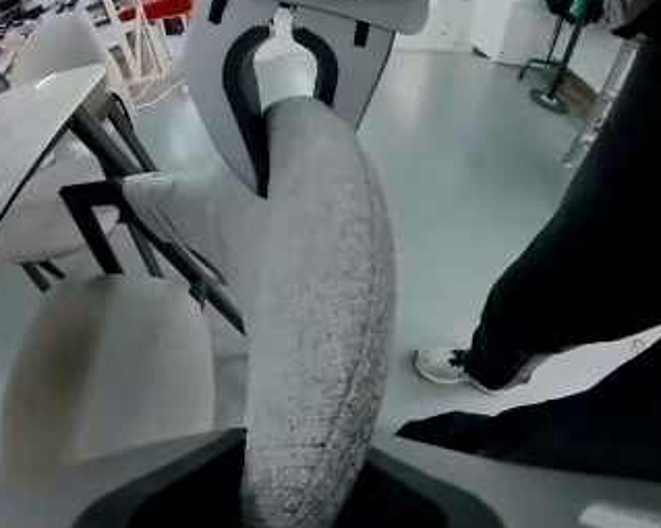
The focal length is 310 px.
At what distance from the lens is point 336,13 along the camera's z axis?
0.129 metres

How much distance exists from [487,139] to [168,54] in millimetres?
3382

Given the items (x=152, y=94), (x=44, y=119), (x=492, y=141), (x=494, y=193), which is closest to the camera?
(x=44, y=119)

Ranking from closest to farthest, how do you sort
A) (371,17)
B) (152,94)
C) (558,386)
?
(371,17), (558,386), (152,94)

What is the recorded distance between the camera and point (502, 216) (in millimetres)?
1204

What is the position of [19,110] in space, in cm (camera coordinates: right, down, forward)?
(-42.8, -23.0, 28.4)

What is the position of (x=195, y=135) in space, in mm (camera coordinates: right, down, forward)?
(-675, -675, 1443)

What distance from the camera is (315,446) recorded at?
2.98 inches

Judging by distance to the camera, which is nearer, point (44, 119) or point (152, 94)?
point (44, 119)

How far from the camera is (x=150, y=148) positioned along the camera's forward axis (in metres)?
1.402

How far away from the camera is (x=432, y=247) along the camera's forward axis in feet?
3.700

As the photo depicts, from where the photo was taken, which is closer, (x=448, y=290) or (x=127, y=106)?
(x=127, y=106)

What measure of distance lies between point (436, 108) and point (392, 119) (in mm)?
301

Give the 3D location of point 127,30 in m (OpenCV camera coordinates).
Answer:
(-1.507, -1.891, 1.792)

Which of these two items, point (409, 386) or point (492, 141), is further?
point (492, 141)

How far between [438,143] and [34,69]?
1591 millimetres

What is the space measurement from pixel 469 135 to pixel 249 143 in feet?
5.458

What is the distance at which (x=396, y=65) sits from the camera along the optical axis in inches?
78.93

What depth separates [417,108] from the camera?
164.8 centimetres

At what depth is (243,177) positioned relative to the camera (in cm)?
17.0

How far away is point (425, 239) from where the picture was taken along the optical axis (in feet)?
3.756

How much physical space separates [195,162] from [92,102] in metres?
0.906

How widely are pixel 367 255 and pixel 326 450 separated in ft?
0.194
